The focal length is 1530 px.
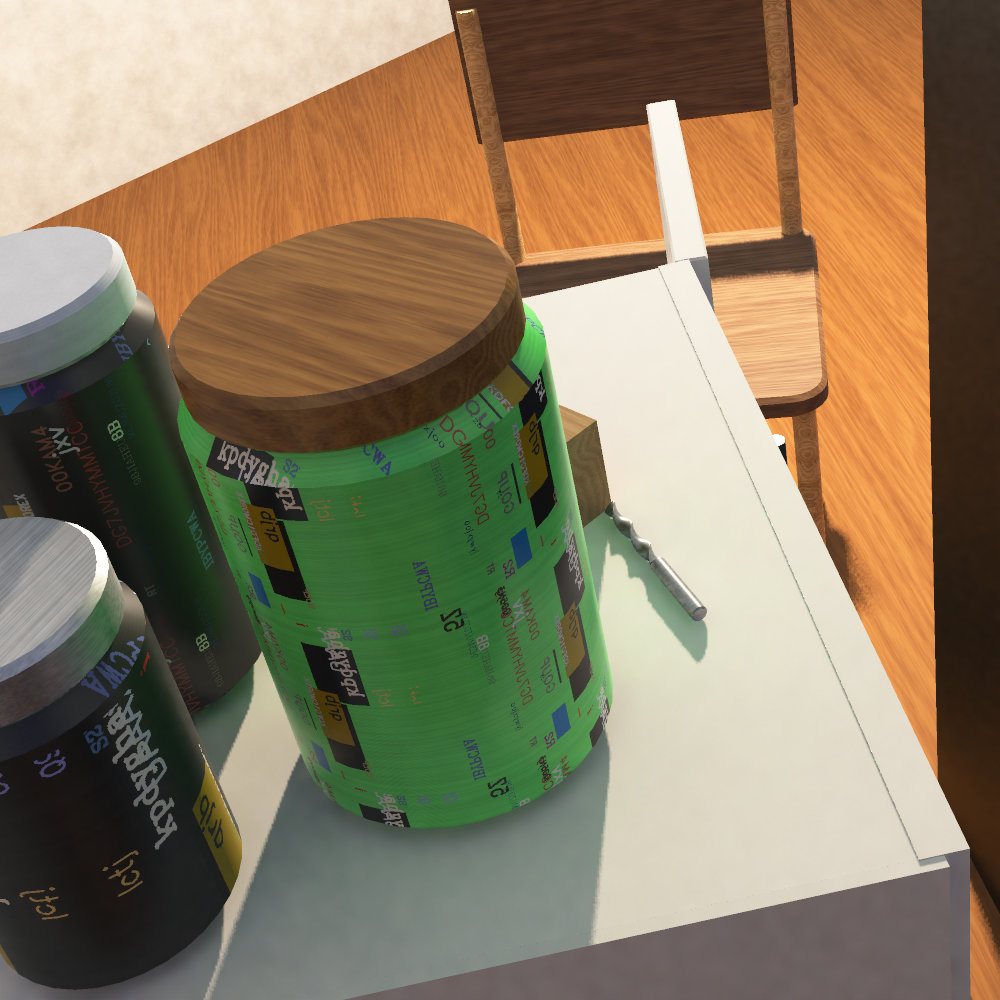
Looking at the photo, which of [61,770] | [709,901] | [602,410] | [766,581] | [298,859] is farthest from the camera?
[602,410]

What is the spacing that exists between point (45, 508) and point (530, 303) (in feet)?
0.862

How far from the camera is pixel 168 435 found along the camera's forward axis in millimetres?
411

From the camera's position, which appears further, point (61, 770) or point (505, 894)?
point (505, 894)

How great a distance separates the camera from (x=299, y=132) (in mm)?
3859

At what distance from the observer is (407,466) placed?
0.329m

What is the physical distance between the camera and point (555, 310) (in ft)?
1.982

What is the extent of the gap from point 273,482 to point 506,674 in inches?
3.08

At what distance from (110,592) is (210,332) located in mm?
63

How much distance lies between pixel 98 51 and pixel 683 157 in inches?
128.02

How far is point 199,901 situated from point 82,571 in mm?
93

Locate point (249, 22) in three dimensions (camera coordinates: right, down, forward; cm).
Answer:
(-62.9, -119.8, 384.4)

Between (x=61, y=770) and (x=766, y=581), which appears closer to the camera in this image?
(x=61, y=770)

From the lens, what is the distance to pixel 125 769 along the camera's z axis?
34.7 centimetres

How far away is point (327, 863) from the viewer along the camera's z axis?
0.401 meters

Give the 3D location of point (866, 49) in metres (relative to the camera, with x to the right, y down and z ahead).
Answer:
(0.865, -1.064, 3.617)

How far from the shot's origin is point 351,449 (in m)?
0.329

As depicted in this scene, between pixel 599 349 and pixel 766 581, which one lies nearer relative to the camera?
pixel 766 581

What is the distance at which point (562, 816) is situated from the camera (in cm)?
39.9

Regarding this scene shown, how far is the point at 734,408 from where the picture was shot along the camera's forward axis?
0.528m

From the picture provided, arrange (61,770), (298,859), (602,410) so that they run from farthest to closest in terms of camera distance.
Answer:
(602,410)
(298,859)
(61,770)

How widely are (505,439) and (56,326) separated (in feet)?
0.392

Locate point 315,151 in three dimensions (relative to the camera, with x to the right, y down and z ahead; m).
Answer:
(-0.451, -0.852, 3.745)
